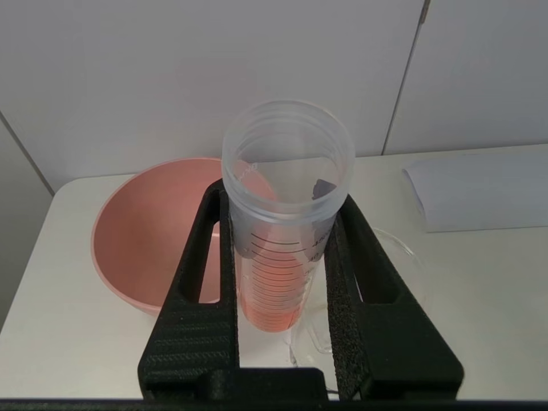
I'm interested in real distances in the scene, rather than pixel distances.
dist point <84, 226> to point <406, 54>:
364mm
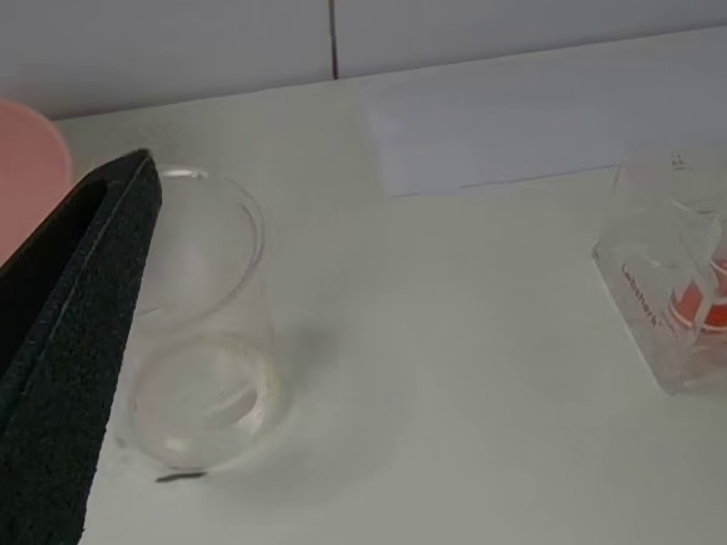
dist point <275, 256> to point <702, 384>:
218mm
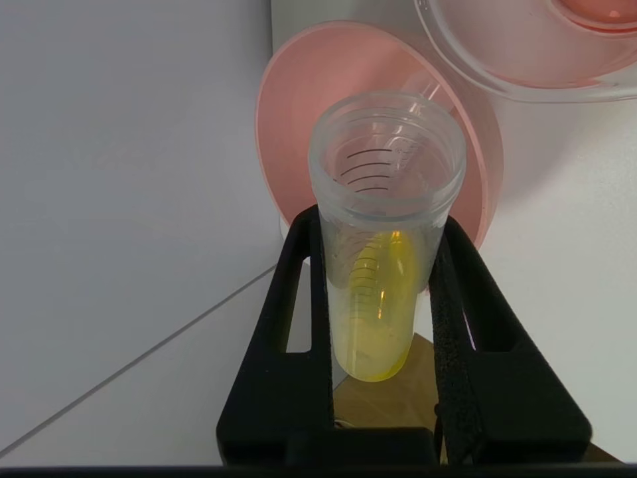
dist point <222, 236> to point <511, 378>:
324mm
